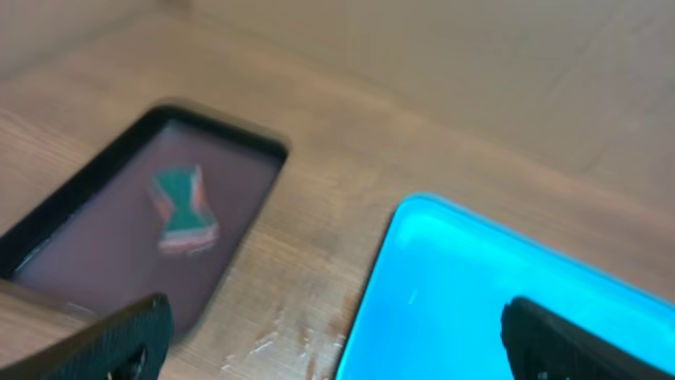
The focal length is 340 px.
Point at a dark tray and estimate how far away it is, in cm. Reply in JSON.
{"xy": [80, 254], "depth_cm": 33.0}
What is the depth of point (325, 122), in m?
0.558
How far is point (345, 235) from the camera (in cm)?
42.1
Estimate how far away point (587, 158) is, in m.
0.609
